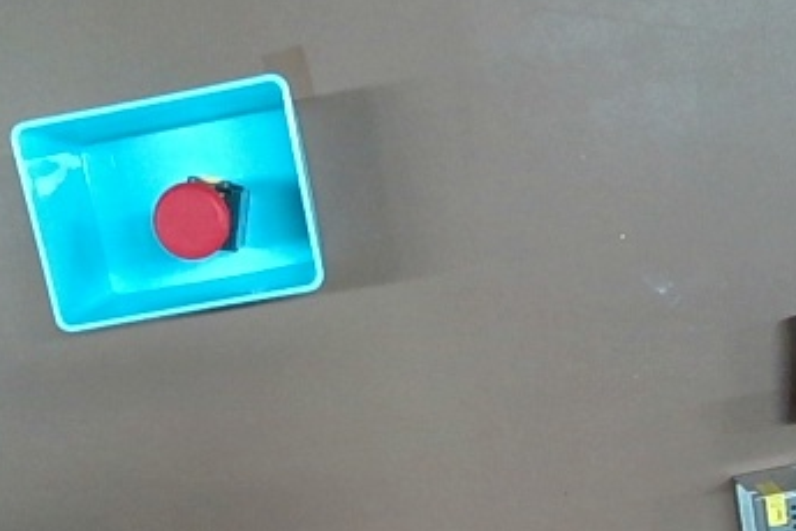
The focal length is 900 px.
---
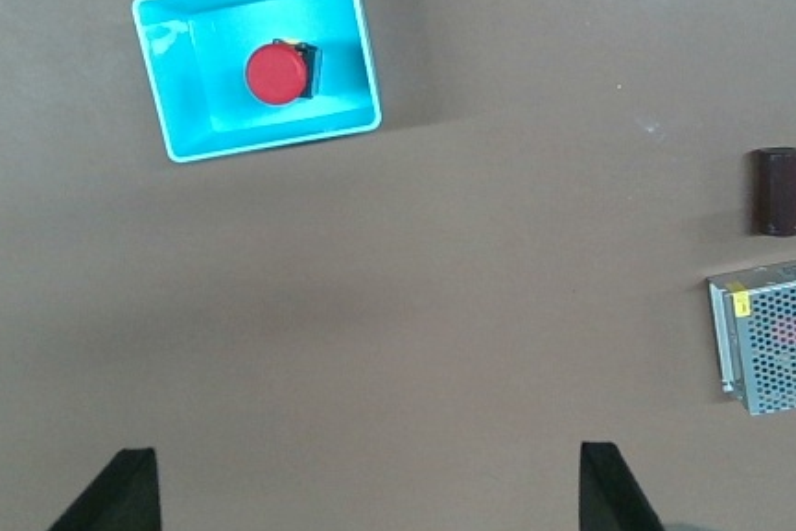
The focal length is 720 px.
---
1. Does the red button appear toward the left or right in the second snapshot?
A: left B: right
A
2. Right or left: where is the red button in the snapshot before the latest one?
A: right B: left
B
